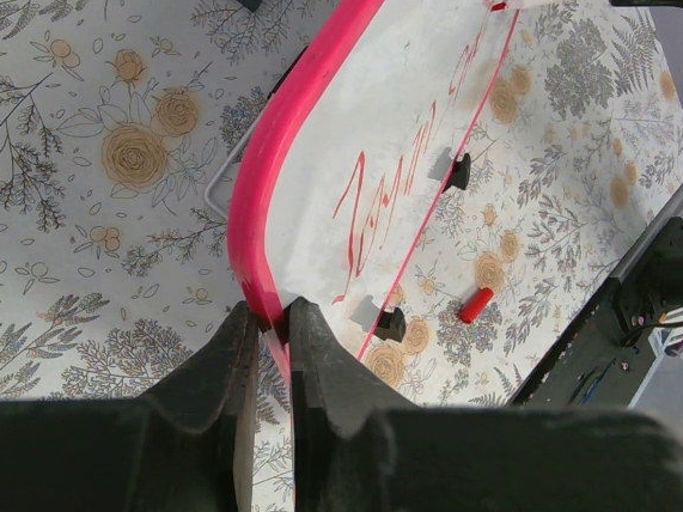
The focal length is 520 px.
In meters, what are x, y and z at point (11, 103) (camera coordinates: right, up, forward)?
(-0.177, 0.082, 0.256)

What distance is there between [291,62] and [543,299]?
340mm

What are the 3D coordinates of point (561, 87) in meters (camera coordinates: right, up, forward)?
(0.236, 0.183, 0.580)

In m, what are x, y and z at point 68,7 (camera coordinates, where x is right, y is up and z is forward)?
(-0.157, 0.143, 0.277)

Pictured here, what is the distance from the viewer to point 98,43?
28.5cm

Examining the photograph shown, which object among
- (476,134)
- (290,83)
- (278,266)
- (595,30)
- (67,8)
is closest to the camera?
(290,83)

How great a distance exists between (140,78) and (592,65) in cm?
53.7

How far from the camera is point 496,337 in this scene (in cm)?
48.5

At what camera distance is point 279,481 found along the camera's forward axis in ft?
1.114

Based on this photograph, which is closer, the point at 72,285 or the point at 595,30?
the point at 72,285

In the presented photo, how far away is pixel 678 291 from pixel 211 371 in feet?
2.191

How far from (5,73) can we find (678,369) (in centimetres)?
77.8

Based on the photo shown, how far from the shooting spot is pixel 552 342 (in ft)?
1.760

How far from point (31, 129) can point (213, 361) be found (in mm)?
239

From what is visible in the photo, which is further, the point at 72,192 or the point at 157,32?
the point at 157,32

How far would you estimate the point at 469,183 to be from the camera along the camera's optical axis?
1.563ft

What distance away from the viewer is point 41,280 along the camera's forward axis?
0.260m

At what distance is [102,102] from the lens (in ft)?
0.934

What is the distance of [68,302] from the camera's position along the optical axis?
0.878ft

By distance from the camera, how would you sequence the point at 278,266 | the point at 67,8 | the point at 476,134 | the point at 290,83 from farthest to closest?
the point at 476,134 → the point at 67,8 → the point at 278,266 → the point at 290,83

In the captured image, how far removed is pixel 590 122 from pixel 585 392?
0.299 meters

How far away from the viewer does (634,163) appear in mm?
667

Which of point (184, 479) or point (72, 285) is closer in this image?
point (184, 479)
